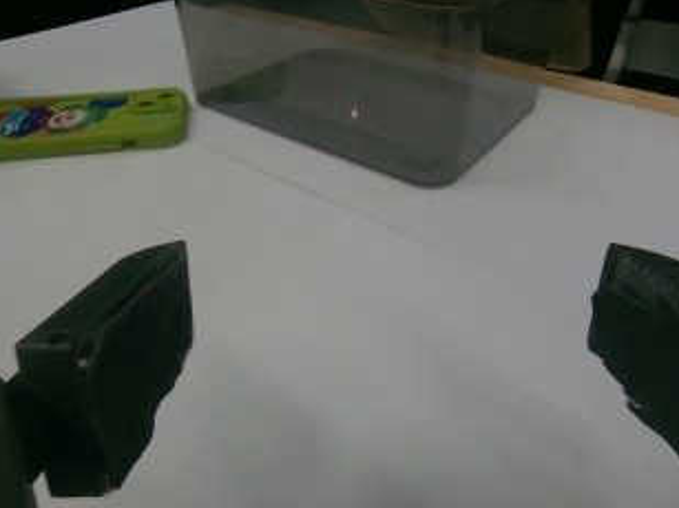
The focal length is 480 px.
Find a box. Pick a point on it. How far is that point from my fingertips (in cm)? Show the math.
Where the fingertips would meet: at (380, 270), depth ≈ 11.2 cm
Box: at (335, 60), depth ≈ 27.3 cm
Forward = object depth − fingertip depth = 27.3 − 11.2 = 16.1 cm
Right of the fingertips ≈ -1.3 cm
Down from the fingertips ≈ -11.0 cm
Total distance = √(forward² + right² + down²) = √(16.1² + (-1.3)² + (-11.0)²) = 19.5 cm
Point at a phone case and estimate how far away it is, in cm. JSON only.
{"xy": [74, 124], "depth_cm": 32.5}
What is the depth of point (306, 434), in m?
0.165
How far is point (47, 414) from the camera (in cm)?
6.2
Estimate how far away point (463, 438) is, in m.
0.163
